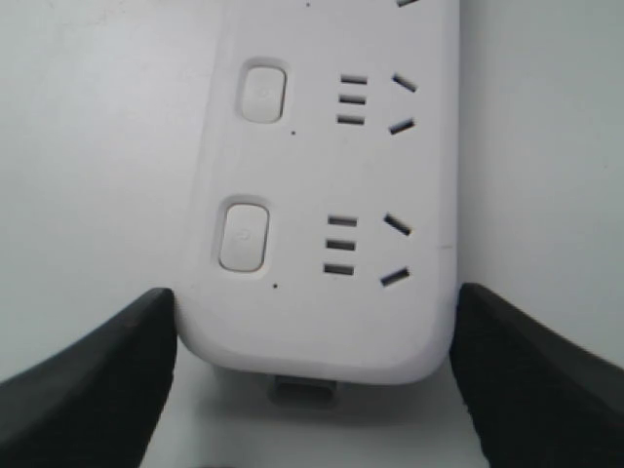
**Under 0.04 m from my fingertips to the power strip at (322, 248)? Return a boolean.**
True

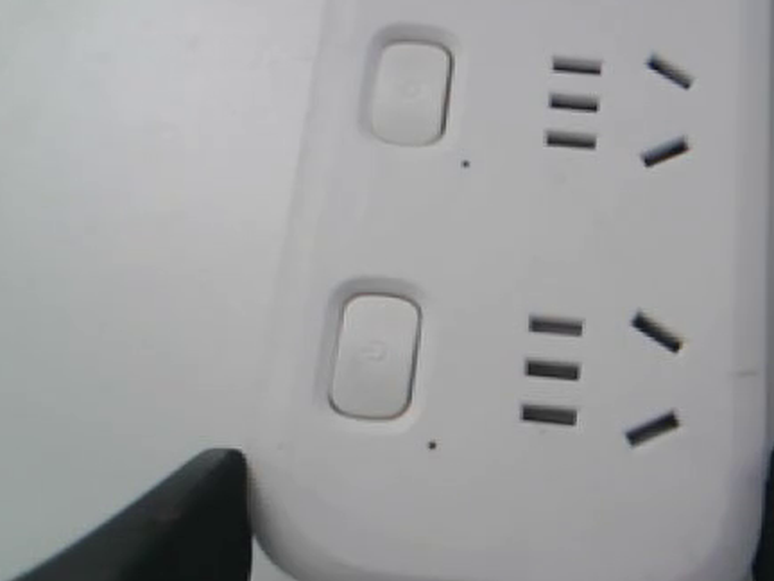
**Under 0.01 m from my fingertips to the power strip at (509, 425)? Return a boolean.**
False

